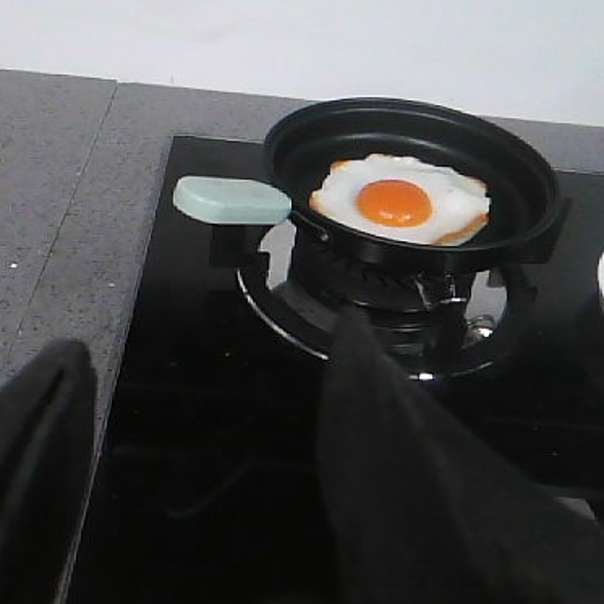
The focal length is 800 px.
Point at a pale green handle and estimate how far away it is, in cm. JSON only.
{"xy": [212, 199], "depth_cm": 34.7}
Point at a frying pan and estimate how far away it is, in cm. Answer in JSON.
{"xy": [324, 131], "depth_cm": 50.1}
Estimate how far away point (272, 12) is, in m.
0.673
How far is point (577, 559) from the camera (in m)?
0.066
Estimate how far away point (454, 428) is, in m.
0.093
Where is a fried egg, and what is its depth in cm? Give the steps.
Position in the image: (392, 196)
Opposite edges: (322, 184), (486, 214)
Size in the image = sqrt((486 - 322)^2 + (214 - 184)^2) = 167 px
Real size ≈ 9.1 cm
Distance from the camera = focal length * real size / size in the image = 800 * 9.1 / 167 = 43.6 cm
